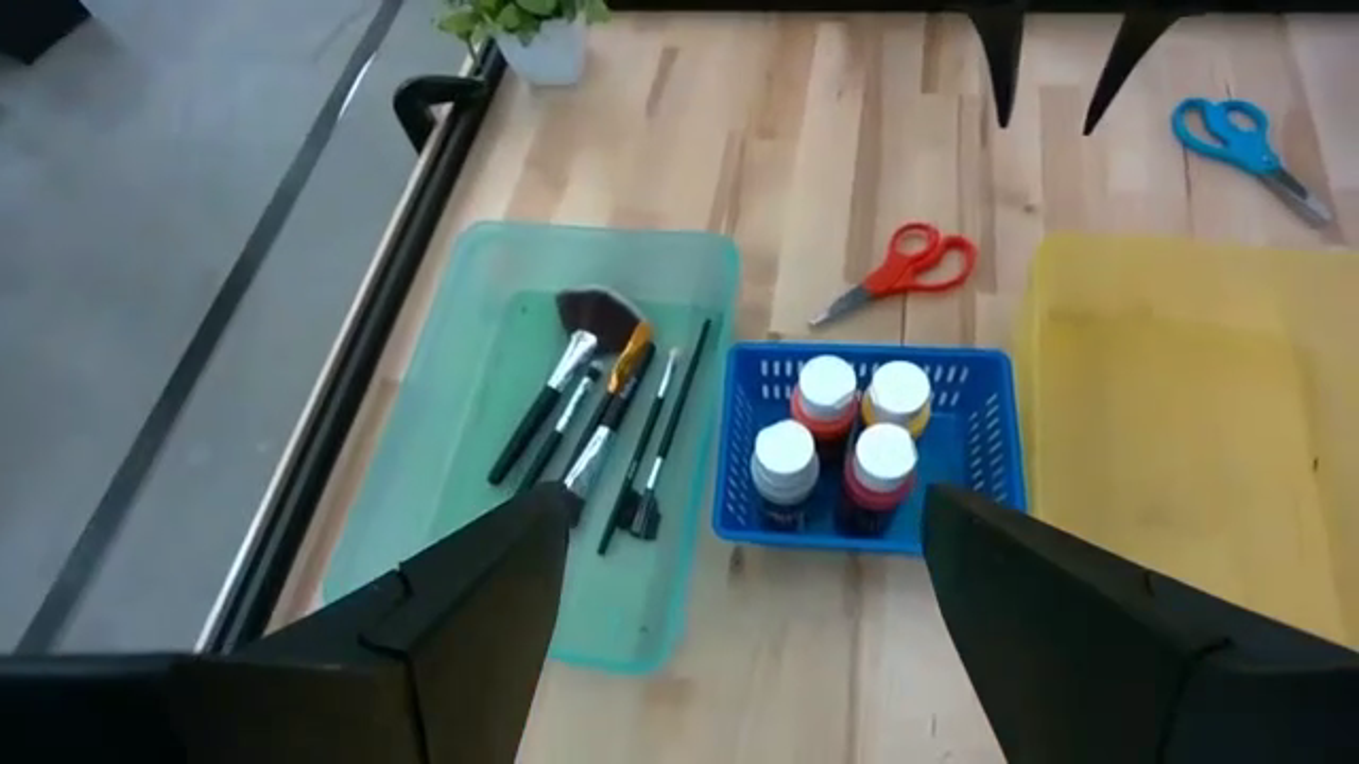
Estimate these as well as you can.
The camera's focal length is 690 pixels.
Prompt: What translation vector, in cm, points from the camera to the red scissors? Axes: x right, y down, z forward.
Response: 14.0, -7.4, 46.0

